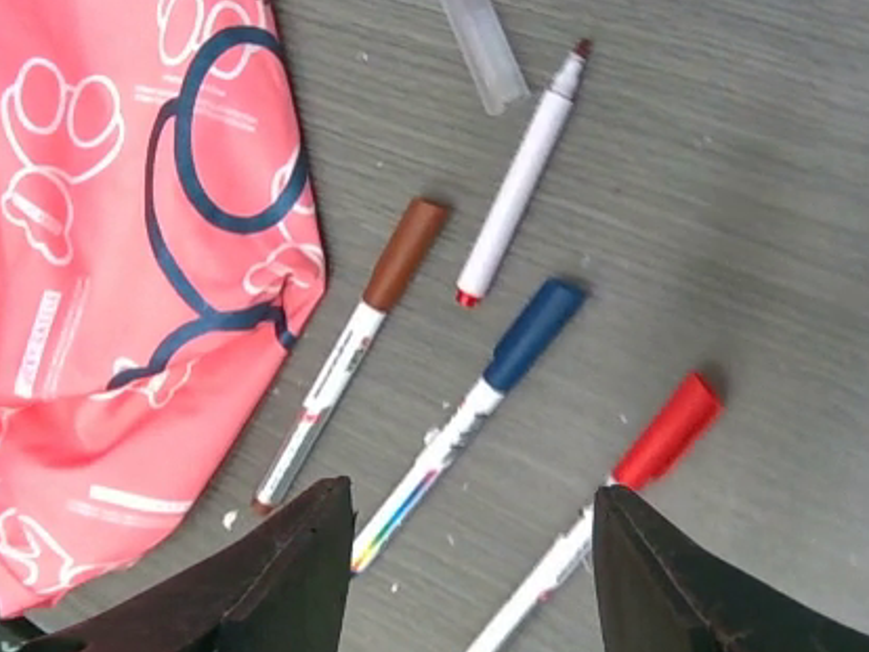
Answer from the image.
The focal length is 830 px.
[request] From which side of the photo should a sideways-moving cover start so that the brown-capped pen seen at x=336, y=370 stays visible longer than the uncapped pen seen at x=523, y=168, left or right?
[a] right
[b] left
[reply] a
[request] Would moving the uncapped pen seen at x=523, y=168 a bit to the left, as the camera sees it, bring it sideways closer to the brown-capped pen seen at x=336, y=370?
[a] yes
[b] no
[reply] a
